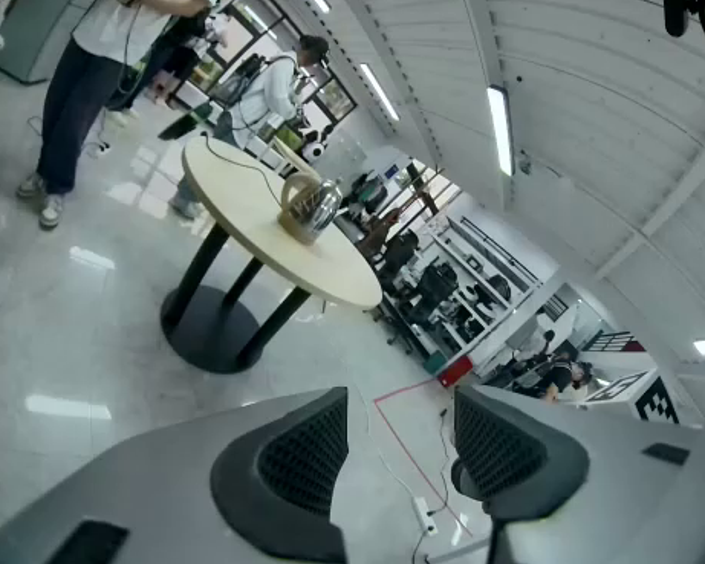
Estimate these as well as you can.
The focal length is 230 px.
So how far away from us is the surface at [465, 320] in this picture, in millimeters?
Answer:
3429
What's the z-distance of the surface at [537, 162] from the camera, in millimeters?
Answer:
1955
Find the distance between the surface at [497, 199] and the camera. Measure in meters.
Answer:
3.597
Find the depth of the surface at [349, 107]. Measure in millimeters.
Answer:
4750
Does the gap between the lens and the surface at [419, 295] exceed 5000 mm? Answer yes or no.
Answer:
no
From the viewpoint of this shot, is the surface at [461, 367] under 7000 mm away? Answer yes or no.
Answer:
yes
